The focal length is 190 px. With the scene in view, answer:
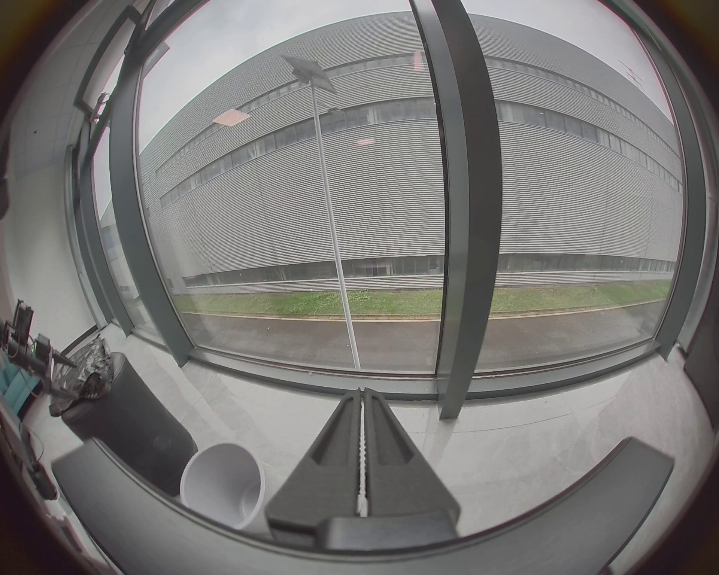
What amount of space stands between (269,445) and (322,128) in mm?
1007

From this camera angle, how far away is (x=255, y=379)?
81.7cm

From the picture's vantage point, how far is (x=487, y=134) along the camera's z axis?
23.0 cm

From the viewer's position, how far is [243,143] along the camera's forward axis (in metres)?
0.468

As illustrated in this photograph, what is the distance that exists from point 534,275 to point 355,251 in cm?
55.5

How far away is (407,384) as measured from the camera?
0.674 metres

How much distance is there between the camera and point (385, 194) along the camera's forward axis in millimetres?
471

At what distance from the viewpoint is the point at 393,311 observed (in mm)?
614

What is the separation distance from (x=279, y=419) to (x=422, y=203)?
878mm

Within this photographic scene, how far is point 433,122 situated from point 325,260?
47.9cm

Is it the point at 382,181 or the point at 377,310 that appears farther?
the point at 377,310

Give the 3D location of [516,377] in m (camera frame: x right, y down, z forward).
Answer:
(0.605, 0.340, 0.577)

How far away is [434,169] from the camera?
16.36 inches

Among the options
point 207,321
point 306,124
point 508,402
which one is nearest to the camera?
point 306,124

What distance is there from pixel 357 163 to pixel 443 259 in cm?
34.4

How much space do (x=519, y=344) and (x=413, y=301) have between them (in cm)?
45.3

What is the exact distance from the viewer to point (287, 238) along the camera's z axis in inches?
22.86

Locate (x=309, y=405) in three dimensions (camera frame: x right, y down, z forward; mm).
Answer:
(-198, 461, 686)

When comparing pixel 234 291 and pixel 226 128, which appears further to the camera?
pixel 234 291

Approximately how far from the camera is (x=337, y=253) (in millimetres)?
568

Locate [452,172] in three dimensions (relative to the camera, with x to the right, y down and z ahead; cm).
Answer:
(20.3, -25.3, 36.1)

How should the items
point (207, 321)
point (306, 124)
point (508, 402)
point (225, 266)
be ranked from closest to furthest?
point (306, 124) < point (508, 402) < point (225, 266) < point (207, 321)

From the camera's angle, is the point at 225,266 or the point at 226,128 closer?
the point at 226,128
